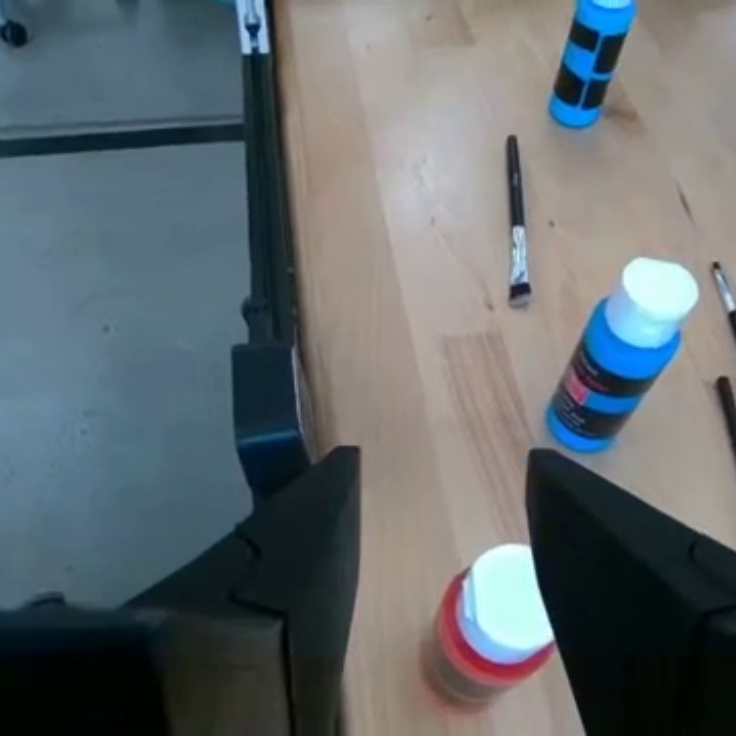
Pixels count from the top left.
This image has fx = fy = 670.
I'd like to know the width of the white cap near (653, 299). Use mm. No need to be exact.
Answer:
24
